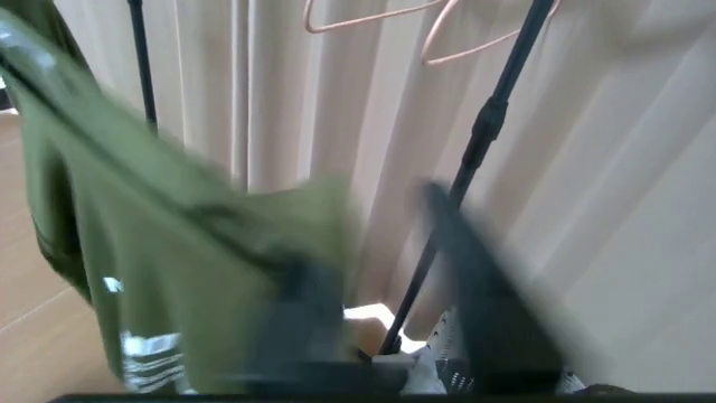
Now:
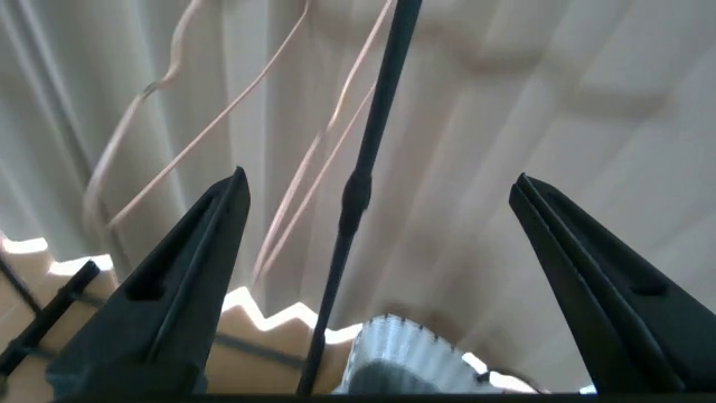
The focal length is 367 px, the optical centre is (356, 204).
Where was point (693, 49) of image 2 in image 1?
out of view
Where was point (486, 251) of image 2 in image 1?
[597, 272]
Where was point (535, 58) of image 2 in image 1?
[689, 28]
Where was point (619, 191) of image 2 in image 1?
out of view
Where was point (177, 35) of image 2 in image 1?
out of view
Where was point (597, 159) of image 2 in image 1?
out of view
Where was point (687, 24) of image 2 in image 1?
out of view
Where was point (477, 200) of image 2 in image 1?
[594, 201]
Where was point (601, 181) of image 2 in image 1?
out of view
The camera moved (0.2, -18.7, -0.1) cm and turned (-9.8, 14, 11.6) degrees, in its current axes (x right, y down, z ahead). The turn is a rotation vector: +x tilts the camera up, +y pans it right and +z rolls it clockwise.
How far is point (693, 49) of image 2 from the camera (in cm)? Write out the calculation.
Same point in image 1: out of view, so can't triangulate
Depth ≈ 49.4 cm
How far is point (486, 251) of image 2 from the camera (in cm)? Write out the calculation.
Same point in image 1: (597, 272)
Lens distortion: small
With the camera's turn undone = (597, 272) rotated by (9.8, -14, -11.6) degrees = (485, 169)
Parallax in y = 169 - 251 = -82 px
Pixels from centre = 169 - 204 = -35 px
Depth = (focal length × move down - pixels from centre × move ahead) / parallax = (367 × (-18.7) - (-35) × (-0.1)) / (-82) = (-6862.9 - 3.5) / (-82) = -6866.4 / (-82) = 83.7 cm
